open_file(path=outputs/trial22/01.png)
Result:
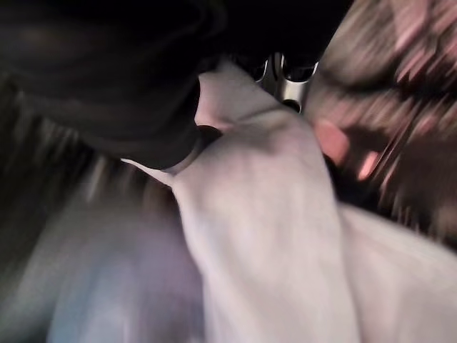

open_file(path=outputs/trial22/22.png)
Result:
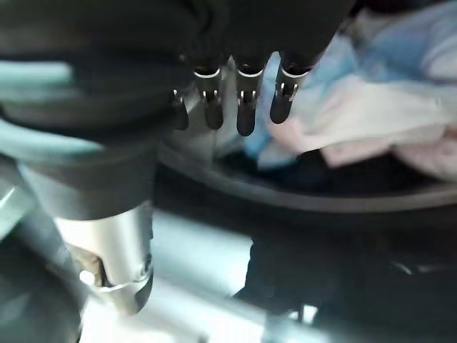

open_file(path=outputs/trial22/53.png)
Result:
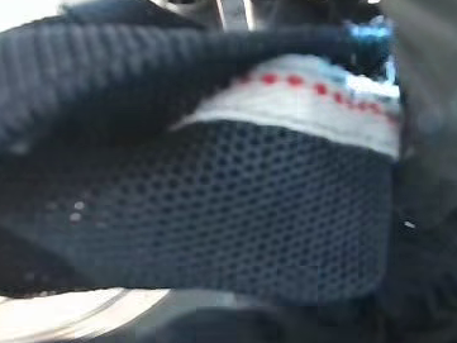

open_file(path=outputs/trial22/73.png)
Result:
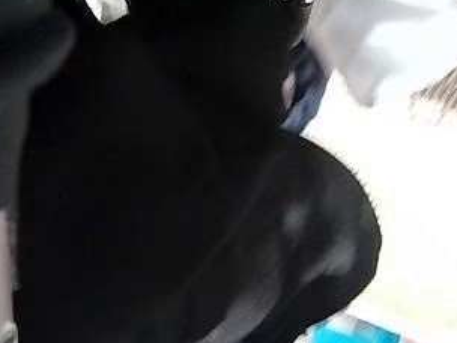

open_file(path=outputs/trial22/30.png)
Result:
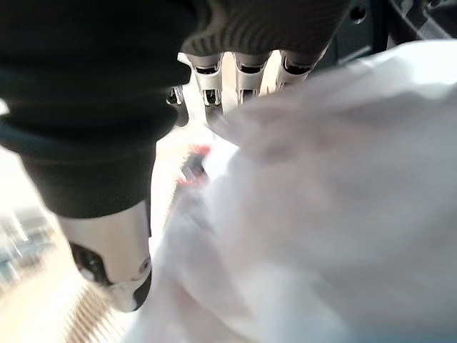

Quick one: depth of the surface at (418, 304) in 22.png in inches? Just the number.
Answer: 6.2
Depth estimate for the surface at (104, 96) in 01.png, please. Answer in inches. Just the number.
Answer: 2.1
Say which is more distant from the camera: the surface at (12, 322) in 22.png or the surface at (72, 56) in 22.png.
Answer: surface at (12, 322) in 22.png
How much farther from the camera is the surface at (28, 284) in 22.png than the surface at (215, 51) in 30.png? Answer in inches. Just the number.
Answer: 2.3
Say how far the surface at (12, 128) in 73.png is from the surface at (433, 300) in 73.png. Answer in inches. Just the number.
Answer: 21.7
